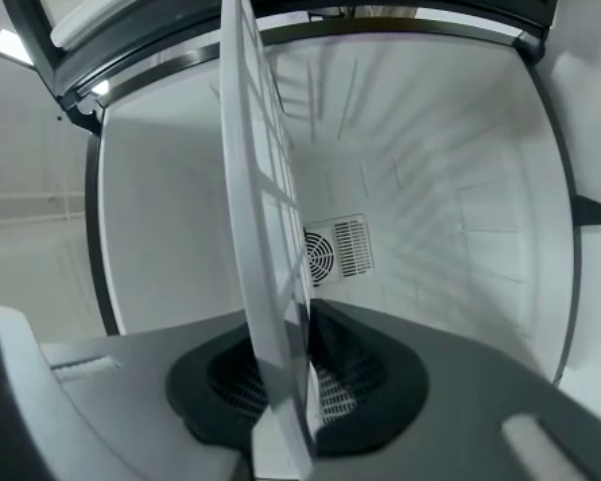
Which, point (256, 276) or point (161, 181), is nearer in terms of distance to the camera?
point (256, 276)

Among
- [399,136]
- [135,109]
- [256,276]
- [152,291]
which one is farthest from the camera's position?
[399,136]

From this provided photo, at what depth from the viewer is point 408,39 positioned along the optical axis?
10.3cm

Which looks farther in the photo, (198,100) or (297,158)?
(297,158)

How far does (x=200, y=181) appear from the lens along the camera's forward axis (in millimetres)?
290

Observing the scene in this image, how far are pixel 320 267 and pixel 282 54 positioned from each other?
301 mm

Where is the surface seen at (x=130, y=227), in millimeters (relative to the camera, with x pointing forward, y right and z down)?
(160, -159, -7)

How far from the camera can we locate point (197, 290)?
0.255 metres

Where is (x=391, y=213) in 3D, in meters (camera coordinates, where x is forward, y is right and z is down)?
(0.330, 0.157, -0.043)

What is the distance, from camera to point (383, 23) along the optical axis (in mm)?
98

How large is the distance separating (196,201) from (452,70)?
1.177ft

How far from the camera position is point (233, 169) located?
6.3cm

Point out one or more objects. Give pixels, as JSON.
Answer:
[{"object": "shelf", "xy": [262, 202]}]

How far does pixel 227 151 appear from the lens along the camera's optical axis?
62 millimetres

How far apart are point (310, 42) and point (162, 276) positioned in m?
0.258

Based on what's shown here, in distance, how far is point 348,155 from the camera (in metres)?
0.322

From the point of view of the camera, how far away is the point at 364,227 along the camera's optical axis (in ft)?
1.108

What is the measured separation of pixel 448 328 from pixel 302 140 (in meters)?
0.414
